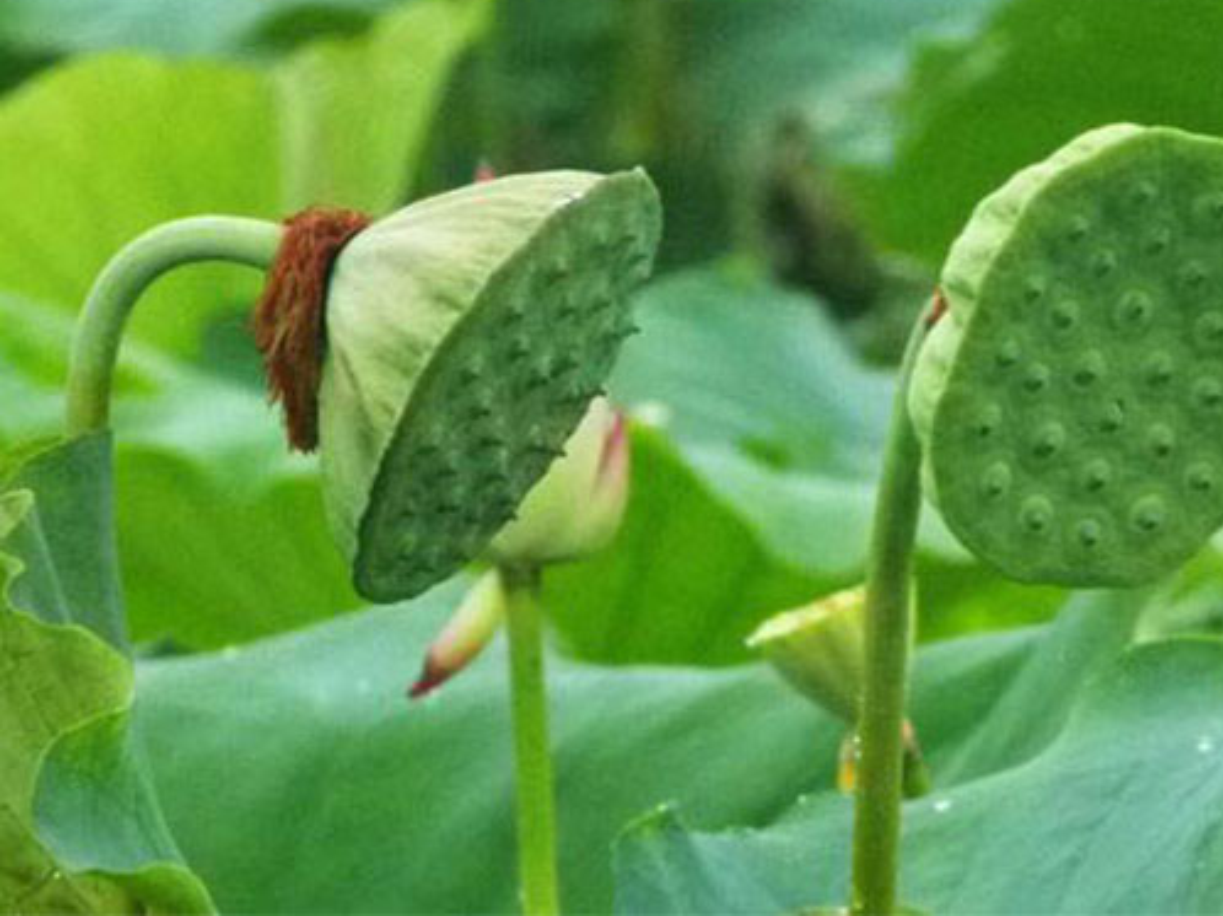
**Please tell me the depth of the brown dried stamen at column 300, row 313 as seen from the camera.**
150 centimeters

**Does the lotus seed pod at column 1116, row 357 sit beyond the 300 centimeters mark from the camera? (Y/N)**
N

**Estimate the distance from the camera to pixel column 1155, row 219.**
140 centimeters

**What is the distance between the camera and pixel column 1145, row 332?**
141 centimeters

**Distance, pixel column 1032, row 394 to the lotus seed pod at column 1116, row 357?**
2 centimeters

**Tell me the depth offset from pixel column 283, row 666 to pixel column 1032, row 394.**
-61 centimeters

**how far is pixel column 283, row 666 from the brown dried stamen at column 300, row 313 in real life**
53 centimeters

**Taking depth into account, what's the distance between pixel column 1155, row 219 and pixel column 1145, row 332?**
3 centimeters

